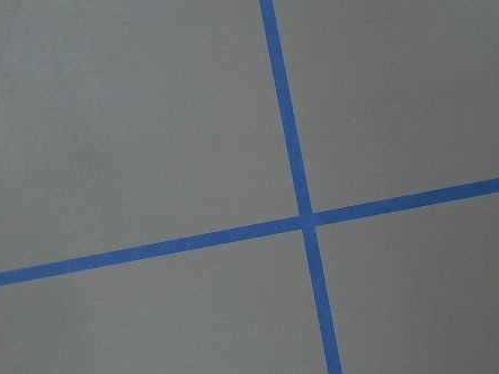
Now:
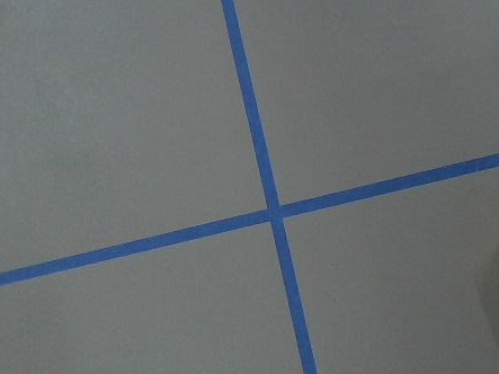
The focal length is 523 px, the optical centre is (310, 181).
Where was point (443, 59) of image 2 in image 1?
[495, 63]
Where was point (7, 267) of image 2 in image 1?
[21, 264]
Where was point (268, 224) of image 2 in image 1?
[300, 232]
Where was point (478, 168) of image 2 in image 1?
out of view
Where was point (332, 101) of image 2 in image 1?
[373, 104]
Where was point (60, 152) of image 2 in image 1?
[80, 145]
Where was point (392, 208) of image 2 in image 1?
[433, 222]
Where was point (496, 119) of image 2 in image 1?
out of view
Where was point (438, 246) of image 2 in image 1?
[480, 264]
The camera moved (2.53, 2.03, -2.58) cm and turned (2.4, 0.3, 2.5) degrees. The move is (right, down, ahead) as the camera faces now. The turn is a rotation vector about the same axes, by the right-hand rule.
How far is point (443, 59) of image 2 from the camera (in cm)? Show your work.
Same point in image 1: (495, 63)
Lens distortion: small
Corrected for the turn = (495, 63) rotated by (-2.4, -0.3, -2.5) degrees = (486, 78)
Disparity in x = 486 - 443 = 43 px
Pixels from centre = 486 - 310 = 176 px
Depth = (focal length * move right - pixels from centre * move ahead) / disparity = (523 * 2.53 - 176 * (-2.58)) / 43 = (1323.19 - (-454.08)) / 43 = 1777.27 / 43 = 41.3 cm
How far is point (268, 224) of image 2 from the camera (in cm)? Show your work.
Same point in image 1: (300, 232)
Lens distortion: small
Corrected for the turn = (300, 232) rotated by (-2.4, -0.3, -2.5) degrees = (300, 255)
Disparity in x = 300 - 268 = 32 px
Pixels from centre = 300 - 310 = -10 px
Depth = (focal length * move right - pixels from centre * move ahead) / disparity = (523 * 2.53 - (-10) * (-2.58)) / 32 = (1323.19 - 25.8) / 32 = 1297.39 / 32 = 40.5 cm
